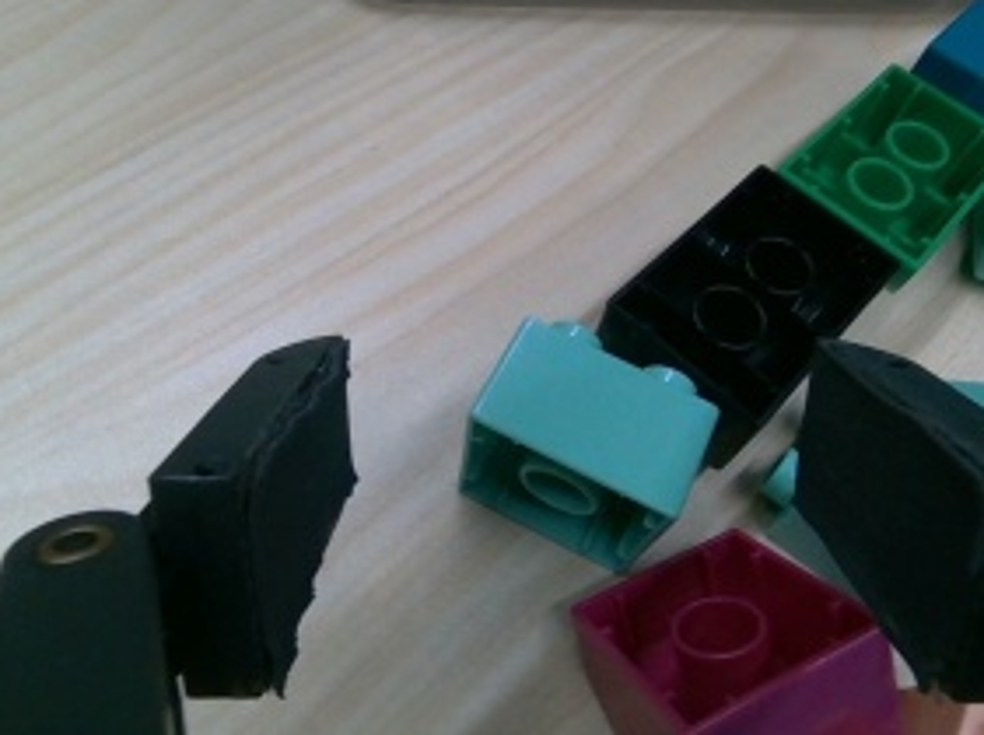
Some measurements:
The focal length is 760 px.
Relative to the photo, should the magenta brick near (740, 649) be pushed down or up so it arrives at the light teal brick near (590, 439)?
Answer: Up.
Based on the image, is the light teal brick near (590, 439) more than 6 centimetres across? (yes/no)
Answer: No.
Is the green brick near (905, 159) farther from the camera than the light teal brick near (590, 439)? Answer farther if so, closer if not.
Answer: Farther.
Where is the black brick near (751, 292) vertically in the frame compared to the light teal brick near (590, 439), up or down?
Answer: Up.
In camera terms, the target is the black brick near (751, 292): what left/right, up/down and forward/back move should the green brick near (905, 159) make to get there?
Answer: Left: 4 centimetres, then down: 3 centimetres, then back: 2 centimetres.
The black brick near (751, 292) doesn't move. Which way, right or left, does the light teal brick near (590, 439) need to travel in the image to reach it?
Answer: Right.
